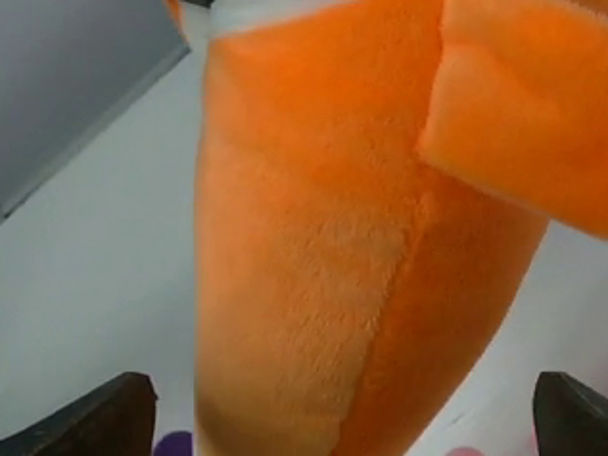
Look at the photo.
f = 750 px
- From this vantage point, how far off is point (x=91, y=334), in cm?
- 49.6 centimeters
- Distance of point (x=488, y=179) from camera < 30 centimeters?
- Yes
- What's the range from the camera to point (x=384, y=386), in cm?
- 12.7 centimeters
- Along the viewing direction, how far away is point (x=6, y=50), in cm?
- 59.4 centimeters
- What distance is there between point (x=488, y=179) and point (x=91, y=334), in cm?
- 42.8 centimeters
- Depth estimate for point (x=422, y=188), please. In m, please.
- 0.112 meters
